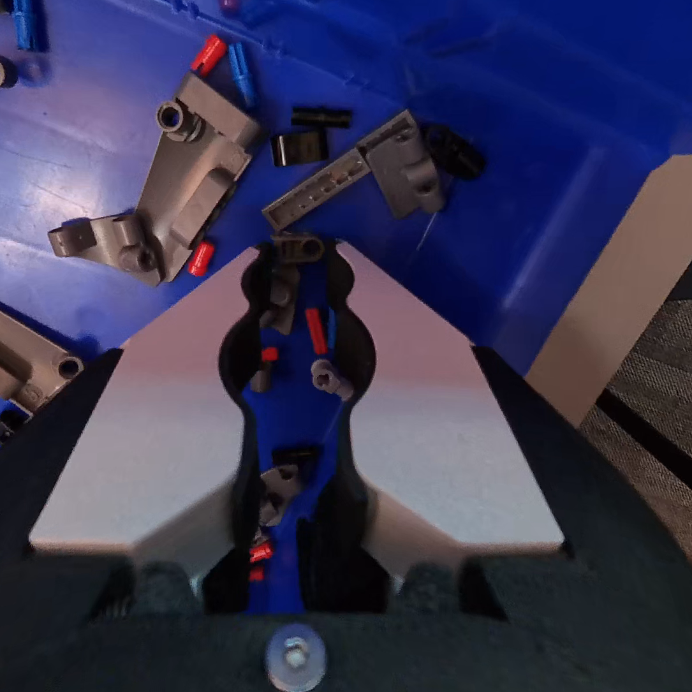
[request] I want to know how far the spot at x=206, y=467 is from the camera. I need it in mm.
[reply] About 72 mm
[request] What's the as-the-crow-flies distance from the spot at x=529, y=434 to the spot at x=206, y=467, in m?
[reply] About 0.048 m
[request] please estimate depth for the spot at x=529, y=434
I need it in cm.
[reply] About 8.2 cm
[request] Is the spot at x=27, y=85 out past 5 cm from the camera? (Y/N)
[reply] Y
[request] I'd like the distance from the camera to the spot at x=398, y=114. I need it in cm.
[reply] About 13.7 cm
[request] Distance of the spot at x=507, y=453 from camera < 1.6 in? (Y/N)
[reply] N
